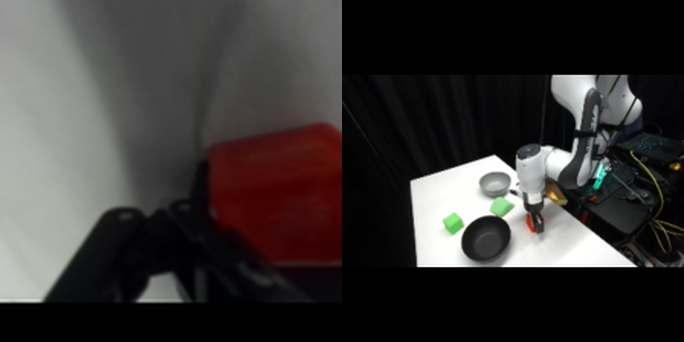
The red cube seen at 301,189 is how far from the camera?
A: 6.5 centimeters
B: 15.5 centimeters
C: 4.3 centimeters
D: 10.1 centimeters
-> D
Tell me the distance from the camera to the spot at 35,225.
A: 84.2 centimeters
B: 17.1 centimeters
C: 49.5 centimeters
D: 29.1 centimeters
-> B
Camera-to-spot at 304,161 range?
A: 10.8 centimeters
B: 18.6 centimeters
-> A
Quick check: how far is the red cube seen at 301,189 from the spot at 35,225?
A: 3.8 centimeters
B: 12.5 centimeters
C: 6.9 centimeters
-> B
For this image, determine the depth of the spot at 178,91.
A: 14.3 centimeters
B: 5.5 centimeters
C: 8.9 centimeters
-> A
